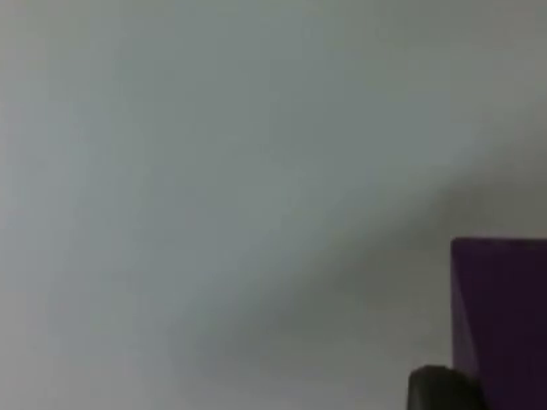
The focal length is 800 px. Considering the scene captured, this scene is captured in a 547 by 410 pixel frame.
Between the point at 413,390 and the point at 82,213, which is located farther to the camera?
the point at 82,213

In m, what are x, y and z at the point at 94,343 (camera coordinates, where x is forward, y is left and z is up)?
(0.180, 0.040, -0.031)

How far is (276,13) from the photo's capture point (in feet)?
0.618

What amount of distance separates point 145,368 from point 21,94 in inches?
2.80

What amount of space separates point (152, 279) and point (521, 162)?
0.279 ft

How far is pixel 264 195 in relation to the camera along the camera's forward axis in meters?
0.182

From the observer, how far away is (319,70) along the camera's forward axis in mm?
185

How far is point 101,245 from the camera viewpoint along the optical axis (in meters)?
0.183

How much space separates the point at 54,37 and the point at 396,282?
99mm

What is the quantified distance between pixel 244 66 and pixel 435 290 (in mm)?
67

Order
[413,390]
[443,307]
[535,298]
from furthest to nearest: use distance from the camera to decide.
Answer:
[443,307] > [535,298] > [413,390]

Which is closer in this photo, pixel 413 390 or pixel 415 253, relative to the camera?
pixel 413 390

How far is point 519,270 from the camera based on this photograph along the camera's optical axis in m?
0.143

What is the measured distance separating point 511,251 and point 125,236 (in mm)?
85

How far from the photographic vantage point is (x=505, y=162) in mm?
177

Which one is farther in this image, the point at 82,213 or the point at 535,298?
the point at 82,213

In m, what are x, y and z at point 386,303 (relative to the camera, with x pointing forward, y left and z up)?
(0.175, -0.024, -0.021)

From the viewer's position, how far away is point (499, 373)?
11.9cm

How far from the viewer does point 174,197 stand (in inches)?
7.22

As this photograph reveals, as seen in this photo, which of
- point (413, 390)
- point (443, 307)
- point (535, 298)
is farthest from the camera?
point (443, 307)

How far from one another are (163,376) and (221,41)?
0.255 ft

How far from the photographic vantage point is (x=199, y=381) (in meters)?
0.176

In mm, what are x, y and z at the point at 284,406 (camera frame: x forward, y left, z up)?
(174, -2, -44)
